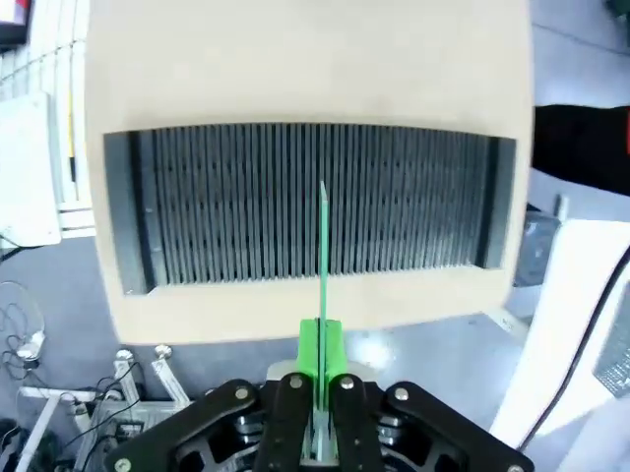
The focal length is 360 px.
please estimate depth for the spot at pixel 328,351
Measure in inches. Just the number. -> 4.9
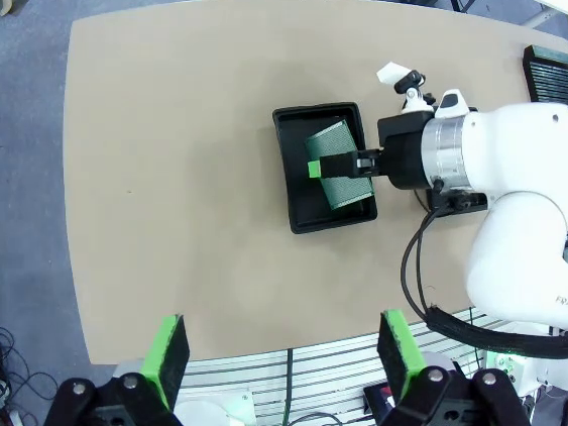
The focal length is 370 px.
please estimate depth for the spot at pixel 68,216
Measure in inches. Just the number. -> 20.0
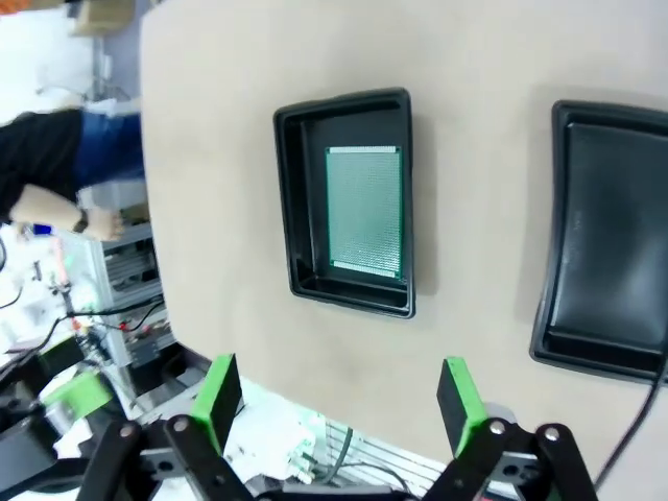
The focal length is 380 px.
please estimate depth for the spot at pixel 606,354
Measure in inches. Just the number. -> 9.0
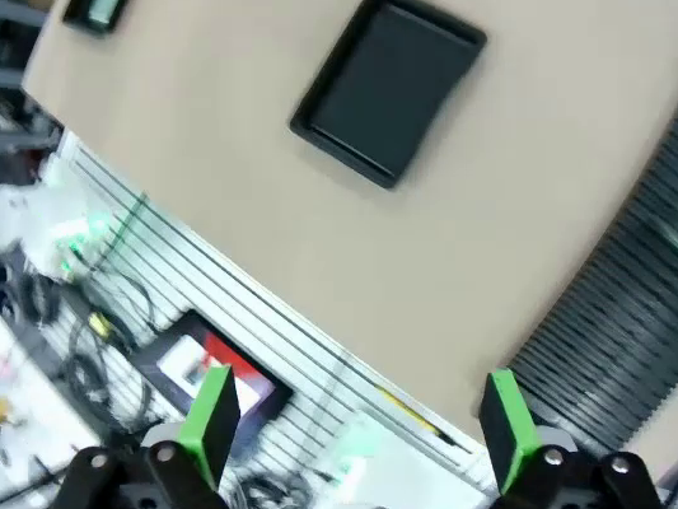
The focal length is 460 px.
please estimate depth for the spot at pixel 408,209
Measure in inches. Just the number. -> 18.8
